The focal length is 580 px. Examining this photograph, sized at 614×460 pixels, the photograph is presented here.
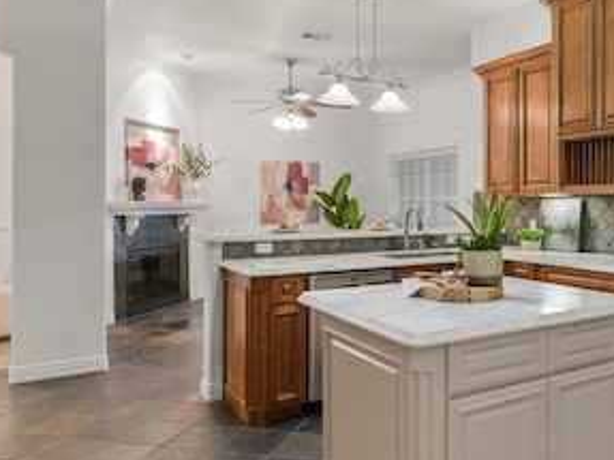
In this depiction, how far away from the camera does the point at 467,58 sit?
21.2ft

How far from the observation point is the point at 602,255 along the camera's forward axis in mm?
3848

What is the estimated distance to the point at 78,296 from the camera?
15.2 ft

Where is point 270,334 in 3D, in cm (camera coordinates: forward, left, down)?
(351, 17, 60)

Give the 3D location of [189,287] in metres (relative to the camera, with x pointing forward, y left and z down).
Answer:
(8.00, 1.41, 0.73)

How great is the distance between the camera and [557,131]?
3843 millimetres

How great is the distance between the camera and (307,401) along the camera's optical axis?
3641 millimetres

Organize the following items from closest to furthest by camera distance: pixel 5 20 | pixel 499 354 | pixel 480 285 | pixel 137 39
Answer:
pixel 499 354 → pixel 480 285 → pixel 5 20 → pixel 137 39

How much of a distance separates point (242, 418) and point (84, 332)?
5.48ft

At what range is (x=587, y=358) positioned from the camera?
196cm

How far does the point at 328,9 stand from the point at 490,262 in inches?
138

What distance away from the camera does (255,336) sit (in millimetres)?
3487

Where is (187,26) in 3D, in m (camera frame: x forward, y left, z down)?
(5.75, 1.06, -1.92)

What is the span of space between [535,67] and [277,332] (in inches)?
107

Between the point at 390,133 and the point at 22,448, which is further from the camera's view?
the point at 390,133

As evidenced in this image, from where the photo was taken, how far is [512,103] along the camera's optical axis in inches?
173

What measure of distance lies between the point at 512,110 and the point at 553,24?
777 mm

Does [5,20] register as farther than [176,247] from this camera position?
No

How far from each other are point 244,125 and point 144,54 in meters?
1.91

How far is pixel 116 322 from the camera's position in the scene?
21.9ft

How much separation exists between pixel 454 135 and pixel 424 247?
326 centimetres

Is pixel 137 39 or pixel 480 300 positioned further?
pixel 137 39

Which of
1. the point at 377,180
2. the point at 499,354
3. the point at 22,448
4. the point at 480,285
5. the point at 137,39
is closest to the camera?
the point at 499,354
